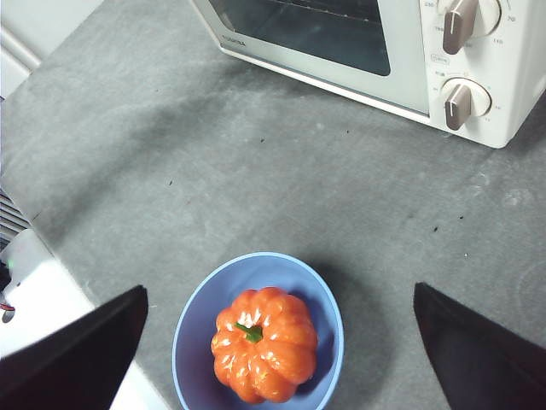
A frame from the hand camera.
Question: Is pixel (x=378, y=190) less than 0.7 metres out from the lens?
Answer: yes

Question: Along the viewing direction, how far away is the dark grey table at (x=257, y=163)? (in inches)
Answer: Looks like 16.8 inches.

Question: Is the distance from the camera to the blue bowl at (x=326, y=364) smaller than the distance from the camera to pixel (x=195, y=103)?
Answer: yes

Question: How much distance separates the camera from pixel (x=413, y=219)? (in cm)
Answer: That's 33.3 centimetres.

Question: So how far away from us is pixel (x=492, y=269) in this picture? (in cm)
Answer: The depth is 29.3 centimetres.

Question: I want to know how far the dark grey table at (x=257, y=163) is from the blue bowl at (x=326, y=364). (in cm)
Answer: Best guess: 22.1 centimetres.

